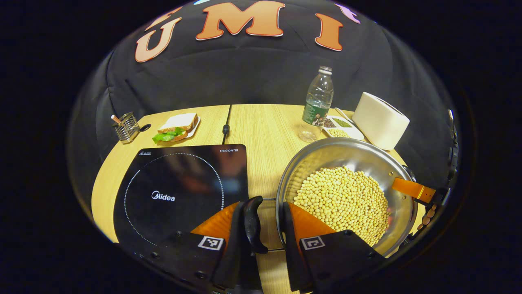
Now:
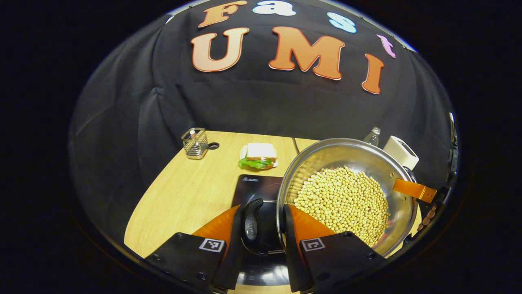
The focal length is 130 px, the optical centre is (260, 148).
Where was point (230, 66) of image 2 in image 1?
[162, 50]
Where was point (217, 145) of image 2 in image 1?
[149, 126]
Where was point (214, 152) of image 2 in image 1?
[143, 133]
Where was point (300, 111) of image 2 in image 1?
[237, 76]
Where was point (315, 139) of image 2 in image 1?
[263, 107]
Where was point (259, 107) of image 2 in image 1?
[192, 81]
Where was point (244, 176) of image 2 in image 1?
[146, 153]
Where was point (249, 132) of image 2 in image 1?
[189, 110]
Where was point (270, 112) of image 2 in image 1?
[205, 84]
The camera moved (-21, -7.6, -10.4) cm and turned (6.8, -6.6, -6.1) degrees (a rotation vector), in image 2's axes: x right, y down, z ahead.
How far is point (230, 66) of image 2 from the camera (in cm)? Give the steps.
Match in image 1: (162, 50)
Lens distortion: too large to triangulate
Depth ~ 49.8 cm
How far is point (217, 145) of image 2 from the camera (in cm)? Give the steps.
Match in image 1: (149, 126)
Lens distortion: too large to triangulate
Depth ~ 58.1 cm
